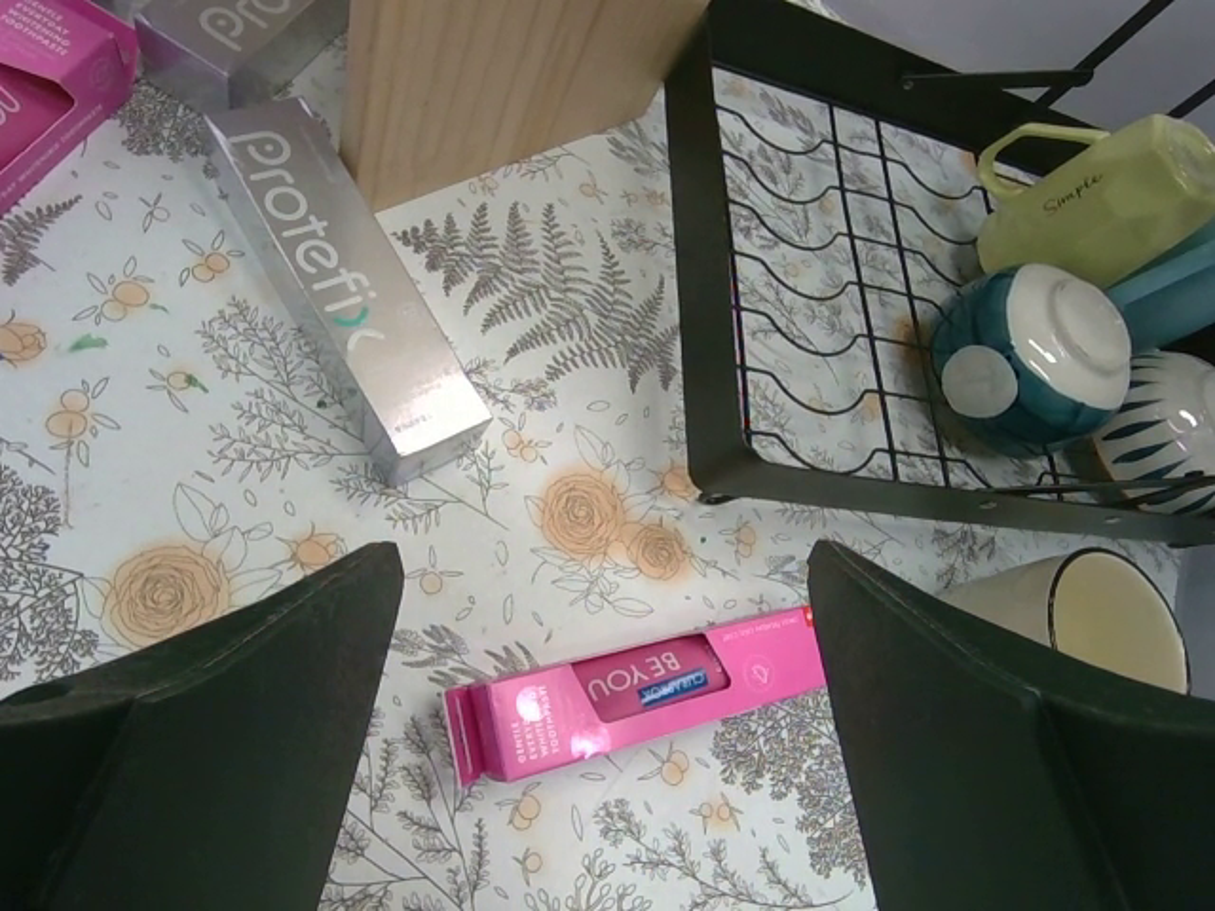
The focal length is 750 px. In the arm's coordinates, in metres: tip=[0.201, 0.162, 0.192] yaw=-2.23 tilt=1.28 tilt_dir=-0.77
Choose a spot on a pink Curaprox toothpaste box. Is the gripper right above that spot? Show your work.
Pink Curaprox toothpaste box: at (528, 722)
Going straight down, the gripper lands at: (448, 663)
Offset right in the image ~ 0.026 m
Offset up in the image ~ -0.024 m
Image right, in the arm's axes = (cos(yaw), sin(yaw)) = (cos(-2.23), sin(-2.23)) = (-0.612, -0.790)
Image up, in the arm's axes = (-sin(yaw), cos(yaw)) = (0.790, -0.612)
Move = offset right * image right + offset up * image up = 0.026 * (-0.612, -0.790) + (-0.024) * (0.790, -0.612) = (-0.035, -0.006) m
Target = tip + move = (0.201, 0.162) + (-0.035, -0.006) = (0.166, 0.156) m
Distance to move = sqrt((-0.035)**2 + (-0.006)**2) = 0.036 m
Lined up (within 0.02 m)? 0.036 >= 0.02, so no
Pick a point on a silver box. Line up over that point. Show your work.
Silver box: at (327, 255)
Going straight down, the gripper lands at: (448, 663)
Offset right in the image ~ -0.070 m
Offset up in the image ~ 0.154 m
Image right, in the arm's axes = (cos(yaw), sin(yaw)) = (cos(-2.23), sin(-2.23)) = (-0.612, -0.790)
Image up, in the arm's axes = (-sin(yaw), cos(yaw)) = (0.790, -0.612)
Move = offset right * image right + offset up * image up = -0.070 * (-0.612, -0.790) + 0.154 * (0.790, -0.612) = (0.165, -0.039) m
Target = tip + move = (0.201, 0.162) + (0.165, -0.039) = (0.366, 0.123) m
Distance to move = sqrt(0.165**2 + (-0.039)**2) = 0.170 m
Already lined up (within 0.02 m)? 0.170 >= 0.02, so no
